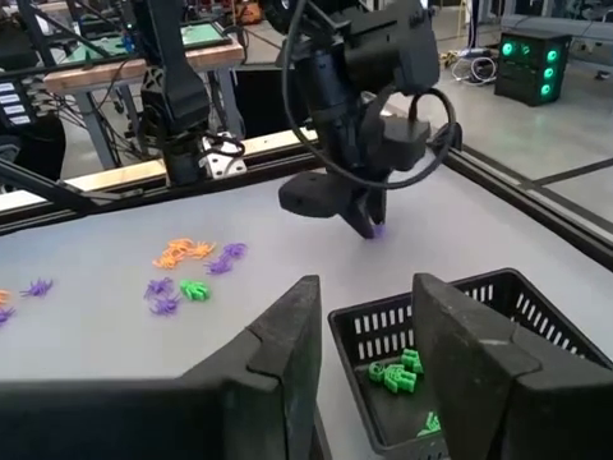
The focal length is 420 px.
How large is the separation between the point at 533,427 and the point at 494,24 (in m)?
5.002

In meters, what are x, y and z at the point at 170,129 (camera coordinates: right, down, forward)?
(-0.178, -0.132, 0.555)

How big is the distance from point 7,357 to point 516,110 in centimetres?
349.3

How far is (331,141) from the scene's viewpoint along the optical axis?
0.412m

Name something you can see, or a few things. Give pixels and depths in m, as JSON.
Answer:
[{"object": "purple spider", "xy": [377, 231], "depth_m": 0.480}]

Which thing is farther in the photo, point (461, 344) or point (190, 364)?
point (190, 364)

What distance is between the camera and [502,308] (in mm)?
321

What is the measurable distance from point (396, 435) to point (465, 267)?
19.3 cm

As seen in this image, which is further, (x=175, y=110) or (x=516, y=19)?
(x=516, y=19)

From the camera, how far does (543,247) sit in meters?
0.417

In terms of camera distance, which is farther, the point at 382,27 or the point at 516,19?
the point at 516,19

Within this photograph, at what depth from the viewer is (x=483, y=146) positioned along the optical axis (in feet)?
8.765

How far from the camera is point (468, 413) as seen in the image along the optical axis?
0.074m

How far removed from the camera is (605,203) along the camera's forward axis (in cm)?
198.4

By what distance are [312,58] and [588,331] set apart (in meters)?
0.330

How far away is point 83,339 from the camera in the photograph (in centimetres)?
40.0

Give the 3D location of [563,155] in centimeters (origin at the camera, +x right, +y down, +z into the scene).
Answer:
(155.3, -45.1, 243.3)

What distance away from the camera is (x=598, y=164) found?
2.298 m
